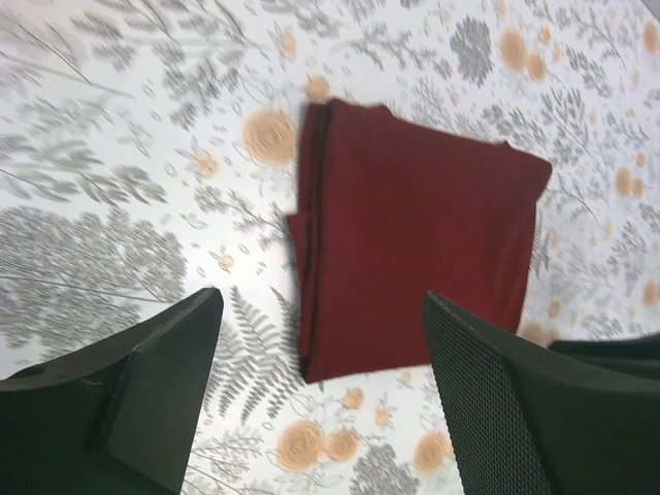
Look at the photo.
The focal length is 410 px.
So is pixel <199, 236> further from the camera than 40 centimetres, would you say?
No.

Check whether the distance from the camera to pixel <341, 122> is below 60 centimetres.
Yes.

Under 2.9 centimetres from the camera, pixel <63, 435>?
No.

What distance separates pixel <414, 450> from the camera?
37.6 centimetres.

what is distance between pixel <199, 236> and pixel <63, 435>
21.5 centimetres.

distance pixel <189, 140> and pixel <414, 450>
33.1 centimetres.

distance from camera to pixel <189, 140>?
26.3 centimetres.

